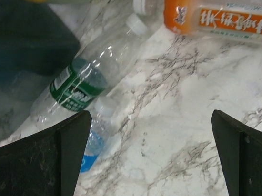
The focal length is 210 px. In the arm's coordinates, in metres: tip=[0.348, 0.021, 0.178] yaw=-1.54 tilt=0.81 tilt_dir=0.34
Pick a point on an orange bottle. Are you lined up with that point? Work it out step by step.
Orange bottle: at (251, 16)
Going straight down, the gripper lands at: (187, 90)
Error right in the picture: about 0.076 m
Error up in the picture: about 0.086 m
Picture right, in the arm's axes = (cos(yaw), sin(yaw)) = (cos(-1.54), sin(-1.54)) = (0.031, -1.000)
Picture up, in the arm's axes = (-sin(yaw), cos(yaw)) = (1.000, 0.031)
Move = error right * picture right + error up * picture up = 0.076 * (0.031, -1.000) + 0.086 * (1.000, 0.031) = (0.088, -0.073) m
Target = tip + move = (0.348, 0.021) + (0.088, -0.073) = (0.436, -0.052) m
Distance to move = sqrt(0.088^2 + (-0.073)^2) = 0.114 m
Lined up (within 0.02 m)? 0.114 >= 0.02, so no
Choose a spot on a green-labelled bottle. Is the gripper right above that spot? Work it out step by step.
Green-labelled bottle: at (84, 83)
Going straight down, the gripper lands at: (187, 90)
Error right in the picture: about -0.130 m
Error up in the picture: about 0.012 m
Picture right, in the arm's axes = (cos(yaw), sin(yaw)) = (cos(-1.54), sin(-1.54)) = (0.031, -1.000)
Picture up, in the arm's axes = (-sin(yaw), cos(yaw)) = (1.000, 0.031)
Move = error right * picture right + error up * picture up = -0.130 * (0.031, -1.000) + 0.012 * (1.000, 0.031) = (0.008, 0.130) m
Target = tip + move = (0.348, 0.021) + (0.008, 0.130) = (0.356, 0.151) m
Distance to move = sqrt(0.008^2 + 0.130^2) = 0.130 m
Lined up (within 0.02 m)? 0.130 >= 0.02, so no
